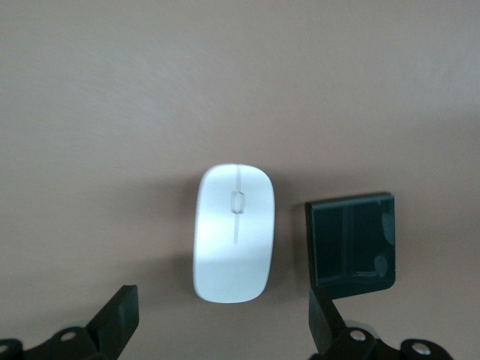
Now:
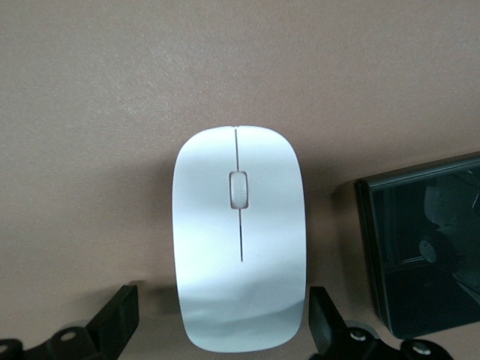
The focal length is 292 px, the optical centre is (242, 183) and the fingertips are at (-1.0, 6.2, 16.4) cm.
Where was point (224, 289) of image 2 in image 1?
[224, 259]
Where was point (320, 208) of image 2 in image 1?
[282, 217]
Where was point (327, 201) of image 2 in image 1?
[287, 213]
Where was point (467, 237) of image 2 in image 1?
[366, 242]
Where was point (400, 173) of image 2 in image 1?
[331, 201]
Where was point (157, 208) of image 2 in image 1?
[182, 209]
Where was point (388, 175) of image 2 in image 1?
[324, 202]
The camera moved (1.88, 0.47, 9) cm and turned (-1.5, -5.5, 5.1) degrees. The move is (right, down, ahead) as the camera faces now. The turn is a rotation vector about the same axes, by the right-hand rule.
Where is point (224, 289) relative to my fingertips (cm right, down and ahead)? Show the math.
Match in image 1: (224, 259)
Lens distortion: small
With the camera's turn undone = (224, 259) rotated by (1.5, 5.5, -5.1) degrees = (258, 251)
Disparity in y = 251 − 289 = -38 px
Pixels from centre = 251 − 183 = 68 px
Depth = (focal length × move down − pixels from centre × move ahead) / disparity = (292 × 0.47 − 68 × 9) / (-38) = (137.24 − 612) / (-38) = -474.76 / (-38) = 12.5 cm
Right of the camera = (x − centre x) × depth / focal length = (224 − 242) × 12.5 / 292 = -0.8 cm
Down from the camera = (y − centre y) × depth / focal length = (289 − 183) × 12.5 / 292 = 4.5 cm
Offset = (right, down, depth) − fingertips = (-0.8, 4.5, 12.5) − (-1.0, 6.2, 16.4) = (0.2, -1.7, -3.9) cm
If I closed now, would that point be between the fingertips? no
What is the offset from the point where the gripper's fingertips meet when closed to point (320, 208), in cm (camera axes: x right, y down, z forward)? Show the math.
Match in image 1: (282, 217)
Lens distortion: small
With the camera's turn undone = (282, 217) rotated by (1.5, 5.5, -5.1) degrees = (313, 205)
Disparity in x = 313 − 320 = -7 px, too small to triangulate
Estimated depth ≈ 15.2 cm
Right of the camera = (x − centre x) × depth / focal length = (320 − 242) × 15.2 / 292 = 4.1 cm
Down from the camera = (y − centre y) × depth / focal length = (208 − 183) × 15.2 / 292 = 1.3 cm
Offset = (right, down, depth) − fingertips = (4.1, 1.3, 15.2) − (-1.0, 6.2, 16.4) = (5.1, -4.9, -1.2) cm
If I closed now, would that point be between the fingertips? no
